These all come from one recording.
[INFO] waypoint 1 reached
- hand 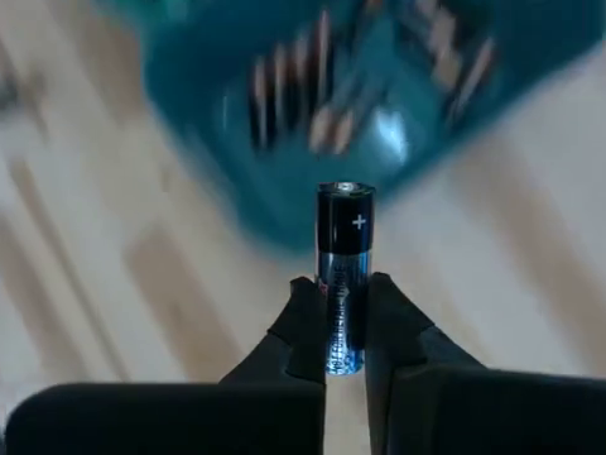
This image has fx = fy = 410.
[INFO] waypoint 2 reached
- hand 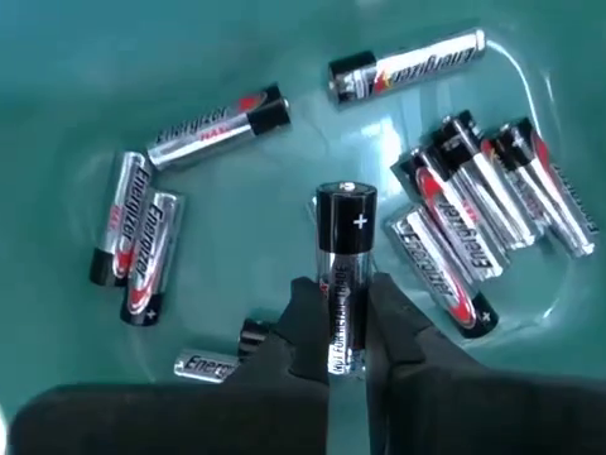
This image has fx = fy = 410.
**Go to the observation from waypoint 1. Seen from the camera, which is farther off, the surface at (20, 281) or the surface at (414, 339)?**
The surface at (20, 281) is further away.

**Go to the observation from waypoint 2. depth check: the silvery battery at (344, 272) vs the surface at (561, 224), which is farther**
The surface at (561, 224), it's more distant.

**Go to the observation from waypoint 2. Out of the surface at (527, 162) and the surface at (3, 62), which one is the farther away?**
The surface at (527, 162) is deeper.

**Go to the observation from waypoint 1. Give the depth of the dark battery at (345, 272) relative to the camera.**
9.5 cm.

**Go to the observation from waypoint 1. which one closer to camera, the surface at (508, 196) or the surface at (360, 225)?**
The closer one is the surface at (360, 225).

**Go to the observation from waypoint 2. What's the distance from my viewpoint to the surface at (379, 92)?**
About 13.8 cm from the camera.

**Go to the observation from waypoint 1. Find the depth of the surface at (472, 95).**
It's roughly 25.7 cm from the lens.

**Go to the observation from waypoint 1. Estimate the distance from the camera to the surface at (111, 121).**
Its depth is about 28.3 cm.

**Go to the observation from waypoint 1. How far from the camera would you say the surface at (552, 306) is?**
Estimated at 25.5 cm.

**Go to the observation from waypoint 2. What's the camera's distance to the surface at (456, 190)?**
The depth is 13.6 cm.

